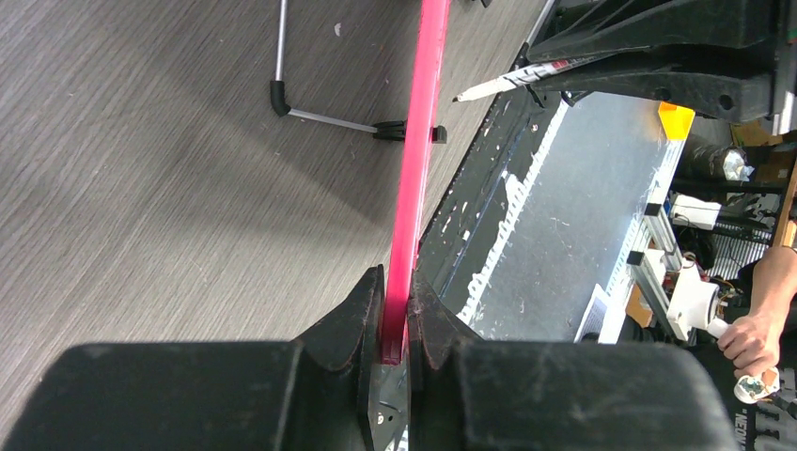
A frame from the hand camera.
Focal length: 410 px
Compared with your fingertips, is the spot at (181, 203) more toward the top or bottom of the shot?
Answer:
Top.
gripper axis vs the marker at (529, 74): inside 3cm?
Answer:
Nope.
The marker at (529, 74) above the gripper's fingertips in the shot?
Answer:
Yep.
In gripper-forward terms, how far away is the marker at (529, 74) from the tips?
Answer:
0.151m.
